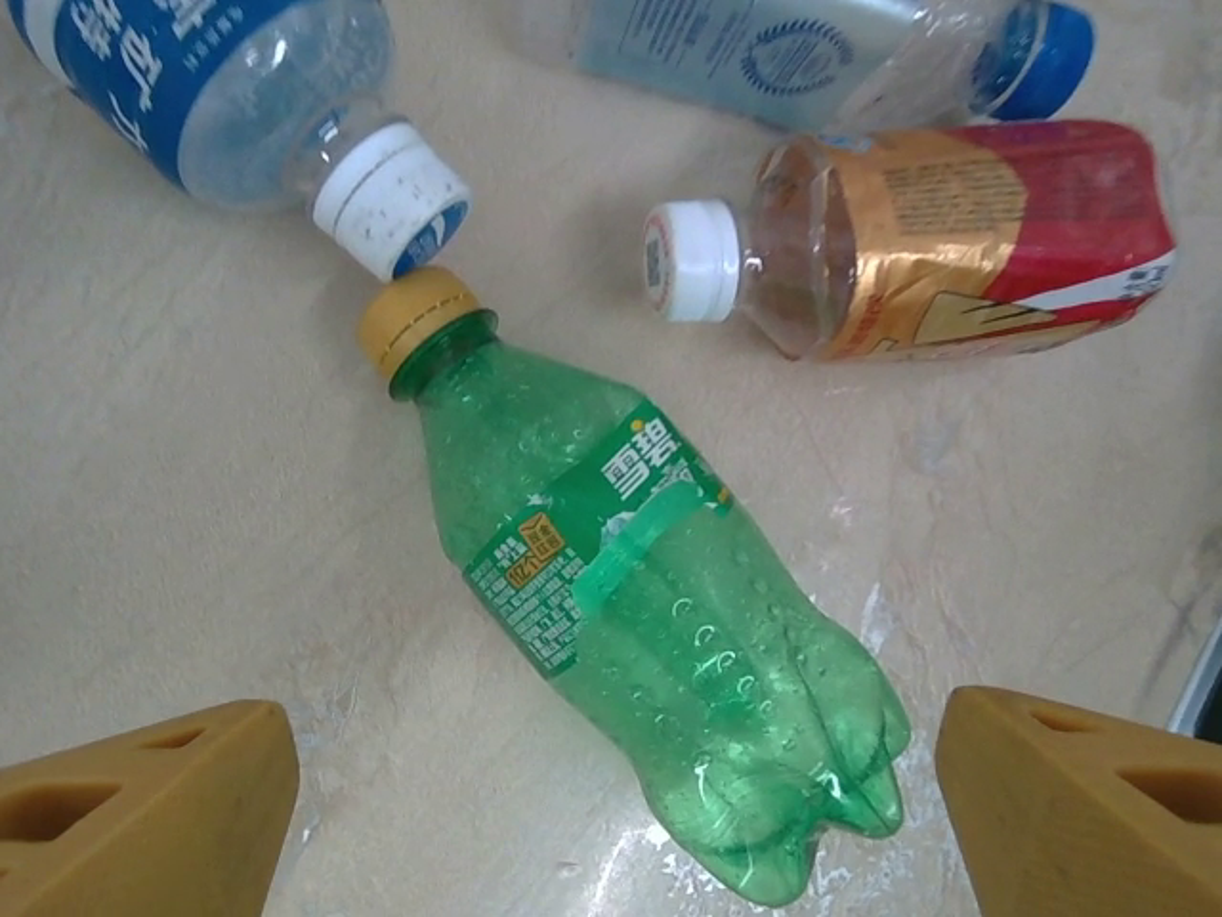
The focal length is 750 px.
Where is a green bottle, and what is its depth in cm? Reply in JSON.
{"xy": [659, 633], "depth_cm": 15.1}
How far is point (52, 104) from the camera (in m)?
0.19
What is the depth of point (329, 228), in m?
0.17
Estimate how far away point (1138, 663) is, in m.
0.24
